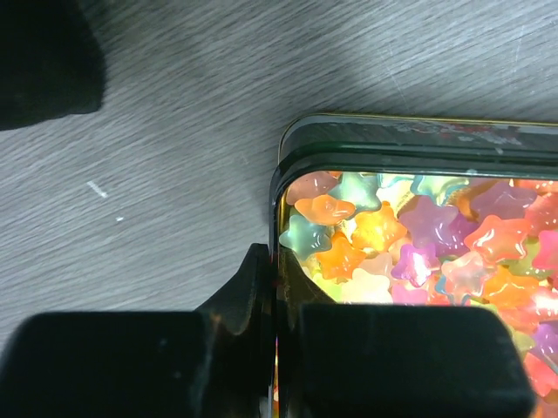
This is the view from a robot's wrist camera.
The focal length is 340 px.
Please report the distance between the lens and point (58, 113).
14.0 centimetres
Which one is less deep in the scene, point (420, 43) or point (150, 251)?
Point (420, 43)
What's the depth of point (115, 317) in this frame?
3.3 centimetres
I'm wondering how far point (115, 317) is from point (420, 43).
13.1 centimetres
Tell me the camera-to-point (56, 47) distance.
13.2 centimetres
